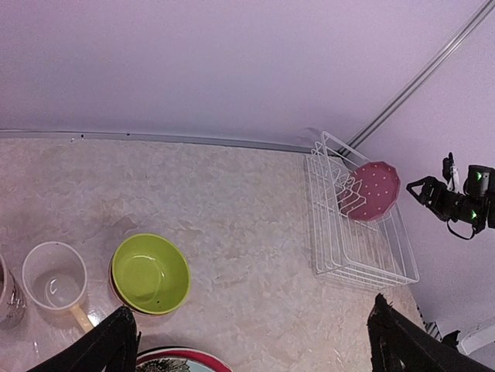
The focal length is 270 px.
Distance from the fingertips to the lime-green bowl @ column 150, row 270: 323 millimeters.
